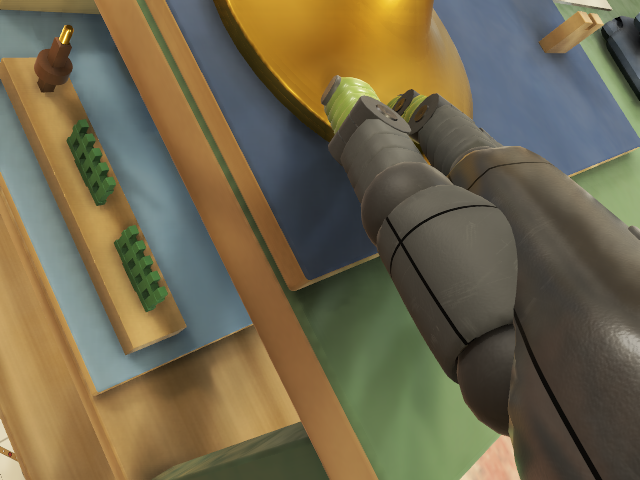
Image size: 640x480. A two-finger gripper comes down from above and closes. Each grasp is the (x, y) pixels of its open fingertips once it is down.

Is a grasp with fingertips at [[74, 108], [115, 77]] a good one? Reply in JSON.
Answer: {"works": false, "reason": "misses"}

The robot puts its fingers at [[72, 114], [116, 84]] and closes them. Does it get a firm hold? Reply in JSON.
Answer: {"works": false, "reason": "misses"}

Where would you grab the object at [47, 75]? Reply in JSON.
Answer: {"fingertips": [[29, 48], [80, 71]]}

